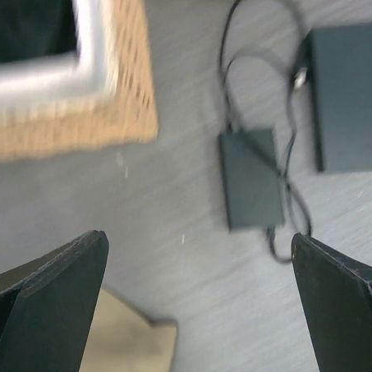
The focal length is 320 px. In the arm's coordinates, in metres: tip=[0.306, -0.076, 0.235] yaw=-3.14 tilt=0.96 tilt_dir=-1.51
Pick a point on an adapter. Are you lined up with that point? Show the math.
Adapter: at (252, 182)
Where the gripper would land if it went straight down: (216, 230)
Gap right in the picture ~ 0.038 m
Gap up in the picture ~ 0.049 m
Picture right, in the arm's axes = (cos(yaw), sin(yaw)) = (cos(-3.14), sin(-3.14)) = (-1.000, -0.002)
Picture up, in the arm's axes = (-sin(yaw), cos(yaw)) = (0.002, -1.000)
Move = gap right * picture right + gap up * picture up = 0.038 * (-1.000, -0.002) + 0.049 * (0.002, -1.000) = (-0.038, -0.049) m
Target = tip + move = (0.306, -0.076) + (-0.038, -0.049) = (0.268, -0.125) m
Distance to move = sqrt((-0.038)**2 + (-0.049)**2) = 0.062 m
Lined up (within 0.02 m)? 0.062 >= 0.02, so no
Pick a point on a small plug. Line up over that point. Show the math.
Small plug: at (301, 75)
Where the gripper would land if it went straight down: (216, 230)
Gap right in the picture ~ 0.095 m
Gap up in the picture ~ 0.169 m
Picture right, in the arm's axes = (cos(yaw), sin(yaw)) = (cos(-3.14), sin(-3.14)) = (-1.000, -0.002)
Picture up, in the arm's axes = (-sin(yaw), cos(yaw)) = (0.002, -1.000)
Move = gap right * picture right + gap up * picture up = 0.095 * (-1.000, -0.002) + 0.169 * (0.002, -1.000) = (-0.095, -0.169) m
Target = tip + move = (0.306, -0.076) + (-0.095, -0.169) = (0.211, -0.245) m
Distance to move = sqrt((-0.095)**2 + (-0.169)**2) = 0.194 m
Lined up to begin with (within 0.02 m)? 0.194 >= 0.02, so no
